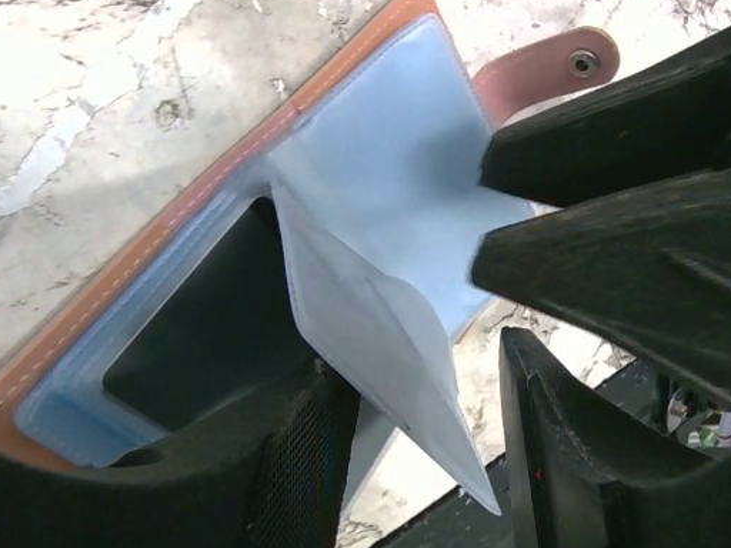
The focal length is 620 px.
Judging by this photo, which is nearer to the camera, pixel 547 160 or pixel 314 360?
pixel 314 360

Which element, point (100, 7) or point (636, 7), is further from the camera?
point (636, 7)

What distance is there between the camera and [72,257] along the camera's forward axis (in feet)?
0.445

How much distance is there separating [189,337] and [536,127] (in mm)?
95

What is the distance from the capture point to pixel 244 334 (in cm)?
16.0

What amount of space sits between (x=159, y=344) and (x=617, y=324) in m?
0.101

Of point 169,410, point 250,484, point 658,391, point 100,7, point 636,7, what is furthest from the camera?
point 658,391

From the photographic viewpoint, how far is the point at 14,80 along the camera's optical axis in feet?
0.404

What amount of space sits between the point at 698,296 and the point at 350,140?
9.9 cm

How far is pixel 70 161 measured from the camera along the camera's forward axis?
0.432 ft

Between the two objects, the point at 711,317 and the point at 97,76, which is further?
the point at 97,76

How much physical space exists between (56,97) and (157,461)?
0.086 metres

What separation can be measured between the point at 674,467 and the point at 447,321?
5.65 inches

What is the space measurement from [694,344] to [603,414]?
0.045 m

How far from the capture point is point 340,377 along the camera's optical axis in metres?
0.125

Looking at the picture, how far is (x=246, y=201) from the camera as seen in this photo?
0.153 meters

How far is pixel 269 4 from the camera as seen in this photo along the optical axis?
5.98 inches

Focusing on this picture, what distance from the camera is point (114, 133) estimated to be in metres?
0.136

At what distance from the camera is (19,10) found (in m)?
0.121

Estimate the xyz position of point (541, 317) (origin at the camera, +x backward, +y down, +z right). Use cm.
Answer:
(-26.1, 1.9, 7.7)

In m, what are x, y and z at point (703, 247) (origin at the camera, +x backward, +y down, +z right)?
(-0.102, -0.005, 0.060)

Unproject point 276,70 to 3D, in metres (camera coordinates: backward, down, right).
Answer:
(-0.157, -0.050, -0.021)

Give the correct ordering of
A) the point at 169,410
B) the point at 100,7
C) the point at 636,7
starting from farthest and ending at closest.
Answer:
1. the point at 636,7
2. the point at 169,410
3. the point at 100,7
